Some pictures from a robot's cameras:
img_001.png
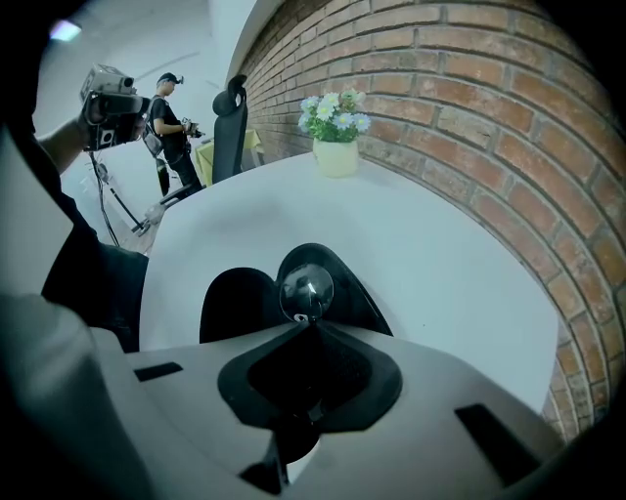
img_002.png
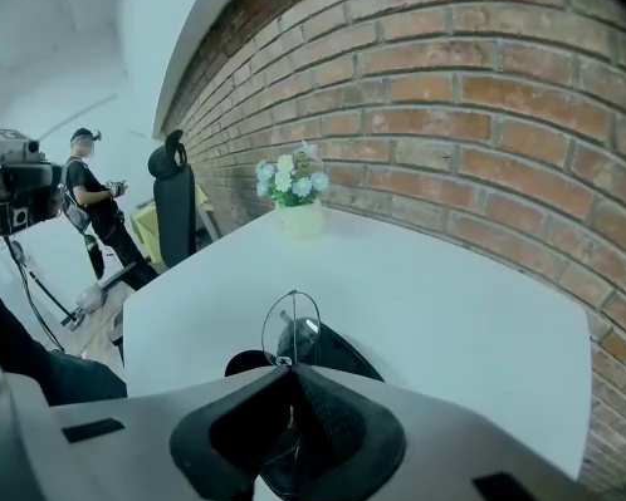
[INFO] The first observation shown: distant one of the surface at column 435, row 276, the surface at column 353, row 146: surface at column 353, row 146
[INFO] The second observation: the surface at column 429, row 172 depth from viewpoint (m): 0.327
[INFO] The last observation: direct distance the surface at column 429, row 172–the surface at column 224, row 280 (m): 0.449
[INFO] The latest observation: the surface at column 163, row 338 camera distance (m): 0.248
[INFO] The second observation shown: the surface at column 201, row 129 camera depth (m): 0.936
